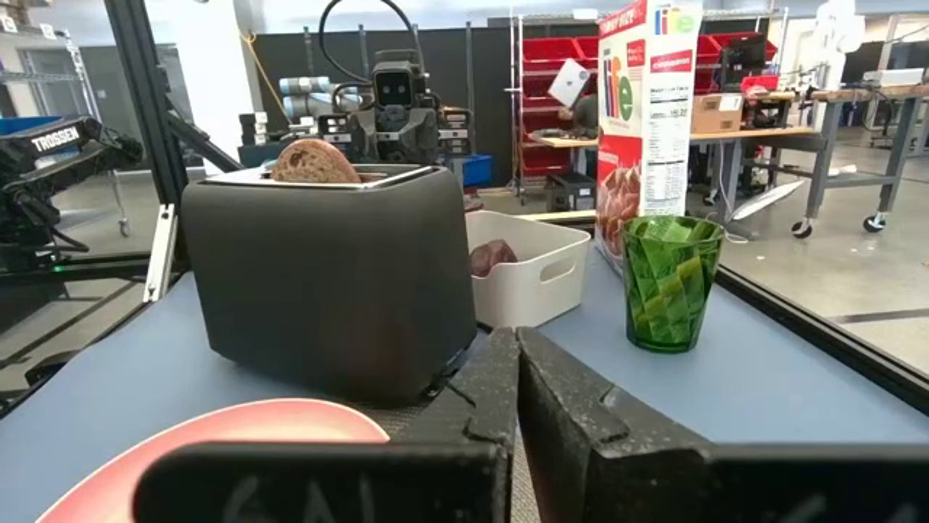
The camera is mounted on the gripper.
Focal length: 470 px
The gripper should point straight at the round browned bread at [311, 160]. How far must it move in each in-plane direction (m)?

0.130 to the left; 0.005 up

The gripper must shift which way to line up with the white container at [530, 291], left or right?

right

how far forward must the claw go to be level with the green cup at [672, 244]
[m] Number only.

0.274

How far is the white container at [530, 291] beyond where the jaws currently end, along the gripper axis (m)? Number only.

0.326

Could you estimate how far the round browned bread at [311, 160] is from the camera (m)? Number only.

0.355

